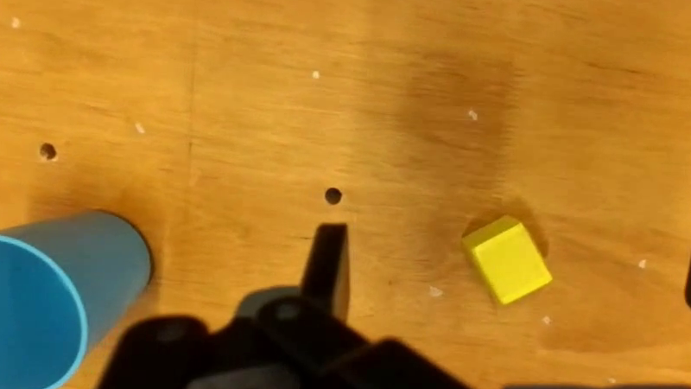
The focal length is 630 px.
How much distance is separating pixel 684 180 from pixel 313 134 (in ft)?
0.62

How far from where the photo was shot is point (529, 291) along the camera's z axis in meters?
0.30

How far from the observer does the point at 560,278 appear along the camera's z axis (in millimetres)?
323

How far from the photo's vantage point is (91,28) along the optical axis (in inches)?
13.51

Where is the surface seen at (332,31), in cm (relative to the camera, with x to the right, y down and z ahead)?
(-0.6, -8.2, 32.1)

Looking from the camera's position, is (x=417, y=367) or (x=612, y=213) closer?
(x=417, y=367)

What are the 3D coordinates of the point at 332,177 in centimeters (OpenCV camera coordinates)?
(-0.6, -0.9, 33.5)

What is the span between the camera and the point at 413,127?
322mm

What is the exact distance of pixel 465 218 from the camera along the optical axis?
32.6 centimetres

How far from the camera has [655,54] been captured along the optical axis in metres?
0.29

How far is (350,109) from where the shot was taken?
1.071ft

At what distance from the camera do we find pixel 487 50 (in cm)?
30.8

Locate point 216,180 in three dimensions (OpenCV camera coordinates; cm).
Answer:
(-6.8, -0.8, 34.6)

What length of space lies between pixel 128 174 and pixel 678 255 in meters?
0.29

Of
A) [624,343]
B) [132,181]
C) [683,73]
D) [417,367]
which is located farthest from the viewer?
[132,181]

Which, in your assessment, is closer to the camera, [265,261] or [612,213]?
[612,213]

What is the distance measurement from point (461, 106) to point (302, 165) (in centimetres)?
8.8

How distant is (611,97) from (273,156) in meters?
0.17

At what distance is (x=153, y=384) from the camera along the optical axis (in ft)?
0.32

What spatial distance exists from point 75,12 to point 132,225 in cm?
11.4

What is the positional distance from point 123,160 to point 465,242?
18.8 cm

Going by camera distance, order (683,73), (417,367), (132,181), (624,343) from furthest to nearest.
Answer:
(132,181)
(624,343)
(683,73)
(417,367)

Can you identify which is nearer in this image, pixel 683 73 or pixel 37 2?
pixel 683 73
